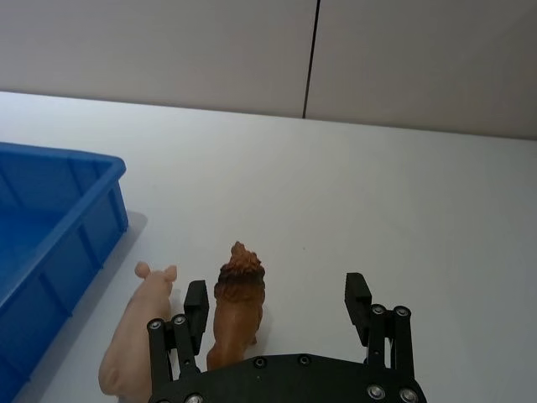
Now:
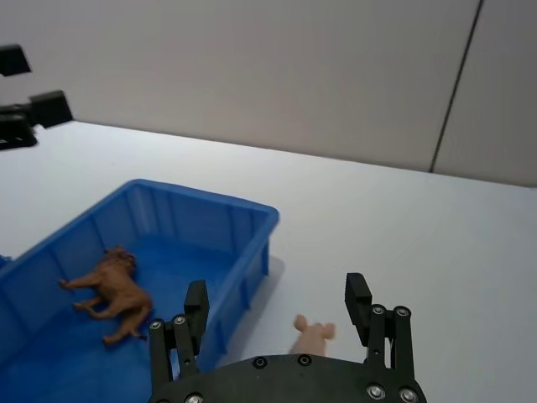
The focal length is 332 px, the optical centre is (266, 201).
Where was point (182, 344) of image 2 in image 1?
on the gripper
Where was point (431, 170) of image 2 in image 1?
[303, 115]
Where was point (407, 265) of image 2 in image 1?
[271, 205]
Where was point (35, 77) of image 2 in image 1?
out of view
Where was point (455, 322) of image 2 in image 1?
[309, 250]
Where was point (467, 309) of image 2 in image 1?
[322, 236]
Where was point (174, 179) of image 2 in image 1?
[20, 142]
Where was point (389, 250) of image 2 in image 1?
[256, 192]
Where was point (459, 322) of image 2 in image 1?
[313, 249]
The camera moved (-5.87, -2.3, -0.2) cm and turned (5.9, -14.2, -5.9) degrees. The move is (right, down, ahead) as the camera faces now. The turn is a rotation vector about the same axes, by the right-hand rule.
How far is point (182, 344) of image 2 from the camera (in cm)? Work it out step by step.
Same point in image 1: it moves with the camera, so can't triangulate
Estimated depth ≈ 12.6 cm
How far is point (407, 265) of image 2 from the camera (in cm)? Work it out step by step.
Same point in image 1: (271, 205)
Lens distortion: small
Without the rotation = (271, 205) rotated by (-5.9, 14.2, 5.9) degrees = (353, 245)
Disparity in x = 353 − 407 = -54 px
Pixels from centre = 353 − 266 = 87 px
Depth = (focal length × move right − pixels from centre × move ahead) ÷ disparity = (332 × (-5.87) − 87 × (-0.2)) ÷ (-54) = (-1948.84 − (-17.4)) ÷ (-54) = -1931.44 ÷ (-54) = 35.8 cm
